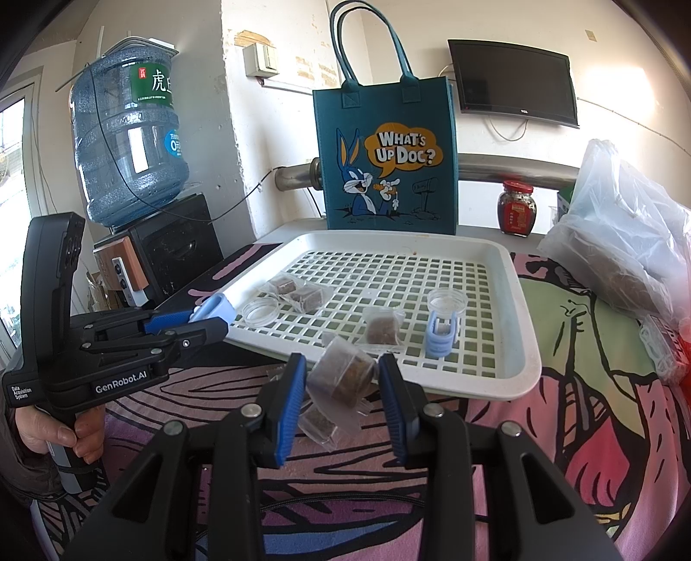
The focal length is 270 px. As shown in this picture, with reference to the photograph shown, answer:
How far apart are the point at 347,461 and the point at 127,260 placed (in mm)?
477

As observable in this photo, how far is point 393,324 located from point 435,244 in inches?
7.11

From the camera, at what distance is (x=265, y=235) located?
567 mm

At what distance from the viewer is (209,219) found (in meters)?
0.54

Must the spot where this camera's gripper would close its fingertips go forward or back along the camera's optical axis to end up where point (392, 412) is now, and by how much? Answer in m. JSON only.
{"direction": "back", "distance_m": 0.044}

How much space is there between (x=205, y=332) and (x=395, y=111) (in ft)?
1.47

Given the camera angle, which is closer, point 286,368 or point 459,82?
point 286,368

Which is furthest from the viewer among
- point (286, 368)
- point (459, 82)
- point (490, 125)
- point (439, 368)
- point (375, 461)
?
point (490, 125)

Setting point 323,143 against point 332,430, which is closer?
point 332,430

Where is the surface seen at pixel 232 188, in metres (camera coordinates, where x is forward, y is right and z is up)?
(0.535, -0.251, 0.234)

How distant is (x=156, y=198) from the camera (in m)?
0.40

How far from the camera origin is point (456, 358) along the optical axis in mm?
189

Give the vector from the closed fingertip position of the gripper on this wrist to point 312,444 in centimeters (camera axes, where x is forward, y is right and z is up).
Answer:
(2.7, -2.1, -6.6)

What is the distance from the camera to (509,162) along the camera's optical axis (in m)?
0.41

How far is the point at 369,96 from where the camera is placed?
383 mm

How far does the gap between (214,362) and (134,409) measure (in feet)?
0.34

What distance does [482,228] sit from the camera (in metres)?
0.47

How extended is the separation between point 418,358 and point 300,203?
63.6 centimetres

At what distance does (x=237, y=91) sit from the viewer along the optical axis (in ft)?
1.40

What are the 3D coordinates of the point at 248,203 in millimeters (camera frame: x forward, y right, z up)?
(540, -209, 196)

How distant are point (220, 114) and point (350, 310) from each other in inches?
20.48

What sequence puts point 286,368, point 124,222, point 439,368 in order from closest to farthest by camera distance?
point 286,368
point 439,368
point 124,222

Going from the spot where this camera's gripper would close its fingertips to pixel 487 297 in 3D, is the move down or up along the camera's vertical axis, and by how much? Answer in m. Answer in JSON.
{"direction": "up", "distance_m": 0.030}

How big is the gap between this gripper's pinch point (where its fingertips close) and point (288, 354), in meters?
0.07

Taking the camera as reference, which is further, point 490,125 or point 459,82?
point 490,125

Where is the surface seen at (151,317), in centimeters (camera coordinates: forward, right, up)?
(17.0, -15.1, -2.1)

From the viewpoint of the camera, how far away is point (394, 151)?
1.379 ft
